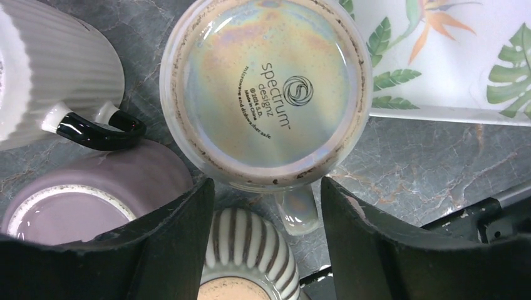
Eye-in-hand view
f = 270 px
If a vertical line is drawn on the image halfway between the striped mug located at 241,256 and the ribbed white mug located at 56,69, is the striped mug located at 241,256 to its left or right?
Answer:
right
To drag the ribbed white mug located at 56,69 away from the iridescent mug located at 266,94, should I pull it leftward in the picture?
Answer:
yes
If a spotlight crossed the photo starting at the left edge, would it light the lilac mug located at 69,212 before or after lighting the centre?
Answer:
before
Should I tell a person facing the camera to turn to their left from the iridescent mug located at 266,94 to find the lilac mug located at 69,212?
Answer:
no
